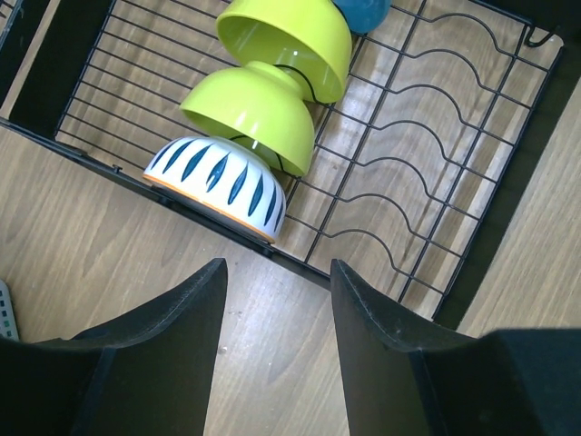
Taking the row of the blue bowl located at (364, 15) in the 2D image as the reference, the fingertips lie below it.
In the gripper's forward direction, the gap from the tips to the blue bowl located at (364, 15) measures 0.231 metres.
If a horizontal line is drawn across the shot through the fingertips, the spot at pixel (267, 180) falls above it.
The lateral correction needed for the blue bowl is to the right.
